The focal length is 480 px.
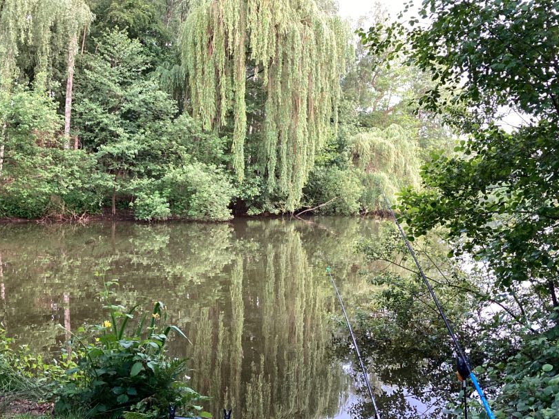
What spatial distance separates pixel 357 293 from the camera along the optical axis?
6749mm

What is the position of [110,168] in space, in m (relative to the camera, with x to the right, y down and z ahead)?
(-5.70, -1.38, 16.13)

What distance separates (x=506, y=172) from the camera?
2.80m

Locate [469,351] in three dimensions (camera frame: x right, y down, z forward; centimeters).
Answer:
(173, 129, 435)

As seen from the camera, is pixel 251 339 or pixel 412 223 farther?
pixel 251 339

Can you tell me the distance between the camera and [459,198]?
3173 mm

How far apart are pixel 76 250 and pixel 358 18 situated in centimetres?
1976

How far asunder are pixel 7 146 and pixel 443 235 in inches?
522

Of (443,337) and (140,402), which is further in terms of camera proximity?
(443,337)

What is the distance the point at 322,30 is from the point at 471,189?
1251cm

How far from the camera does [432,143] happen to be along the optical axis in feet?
76.0

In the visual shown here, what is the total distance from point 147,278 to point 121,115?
11311 mm

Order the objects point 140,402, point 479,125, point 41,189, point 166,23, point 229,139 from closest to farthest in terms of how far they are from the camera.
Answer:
point 140,402 → point 479,125 → point 41,189 → point 229,139 → point 166,23

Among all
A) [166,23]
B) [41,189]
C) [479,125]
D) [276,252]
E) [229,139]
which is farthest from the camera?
[166,23]

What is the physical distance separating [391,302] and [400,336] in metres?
0.36

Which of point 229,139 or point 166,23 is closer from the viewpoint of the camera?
point 229,139

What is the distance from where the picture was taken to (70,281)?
716 cm

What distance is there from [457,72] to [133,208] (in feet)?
49.9

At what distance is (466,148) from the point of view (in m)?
3.19

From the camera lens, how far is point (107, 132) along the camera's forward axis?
16.4m

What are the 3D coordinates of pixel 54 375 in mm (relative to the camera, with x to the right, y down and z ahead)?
(-1463, 1077, 3098)

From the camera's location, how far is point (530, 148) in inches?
107

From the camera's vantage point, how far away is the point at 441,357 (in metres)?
4.37
